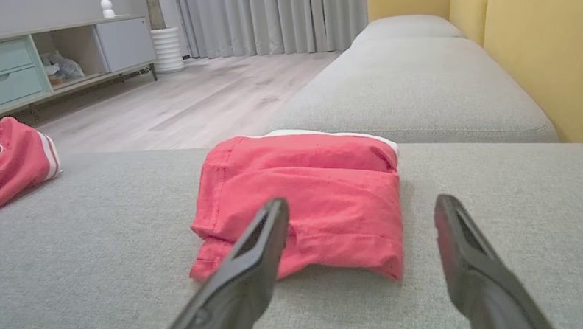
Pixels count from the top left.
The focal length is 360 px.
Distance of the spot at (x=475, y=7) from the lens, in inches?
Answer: 60.9 in
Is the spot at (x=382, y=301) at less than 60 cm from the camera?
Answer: yes
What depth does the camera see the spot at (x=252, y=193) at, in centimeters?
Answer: 27.9 cm
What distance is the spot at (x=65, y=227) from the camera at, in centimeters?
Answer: 37.6 cm
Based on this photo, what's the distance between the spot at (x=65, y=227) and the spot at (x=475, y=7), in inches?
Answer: 68.6 in
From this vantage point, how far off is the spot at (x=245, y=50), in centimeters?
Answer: 395.3 cm
